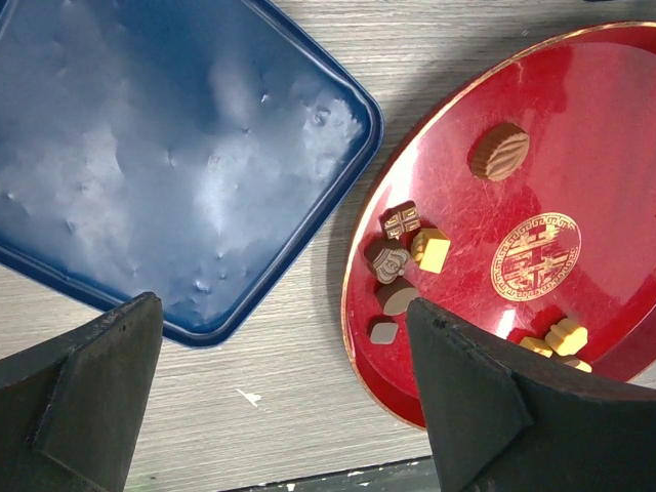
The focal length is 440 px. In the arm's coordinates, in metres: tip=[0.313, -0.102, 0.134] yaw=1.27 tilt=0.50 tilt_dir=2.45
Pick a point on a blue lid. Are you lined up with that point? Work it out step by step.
Blue lid: at (153, 140)
Going straight down, the gripper lands at: (244, 198)
Error right in the picture: about -0.046 m
Error up in the picture: about 0.034 m
Picture right, in the arm's axes = (cos(yaw), sin(yaw)) = (cos(1.27), sin(1.27)) = (0.296, 0.955)
Picture up, in the arm's axes = (-sin(yaw), cos(yaw)) = (-0.955, 0.296)
Move = error right * picture right + error up * picture up = -0.046 * (0.296, 0.955) + 0.034 * (-0.955, 0.296) = (-0.046, -0.034) m
New position = tip + move = (0.313, -0.102) + (-0.046, -0.034) = (0.267, -0.136) m
Distance to move = sqrt((-0.046)^2 + (-0.034)^2) = 0.057 m
Lined up (within 0.02 m)? 0.057 >= 0.02, so no
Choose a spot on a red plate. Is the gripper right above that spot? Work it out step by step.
Red plate: at (611, 91)
Going straight down, the gripper lands at: (244, 198)
Error right in the picture: about 0.226 m
Error up in the picture: about 0.057 m
Picture right, in the arm's axes = (cos(yaw), sin(yaw)) = (cos(1.27), sin(1.27)) = (0.296, 0.955)
Picture up, in the arm's axes = (-sin(yaw), cos(yaw)) = (-0.955, 0.296)
Move = error right * picture right + error up * picture up = 0.226 * (0.296, 0.955) + 0.057 * (-0.955, 0.296) = (0.012, 0.233) m
New position = tip + move = (0.313, -0.102) + (0.012, 0.233) = (0.325, 0.131) m
Distance to move = sqrt(0.012^2 + 0.233^2) = 0.233 m
Lined up (within 0.02 m)? 0.233 >= 0.02, so no
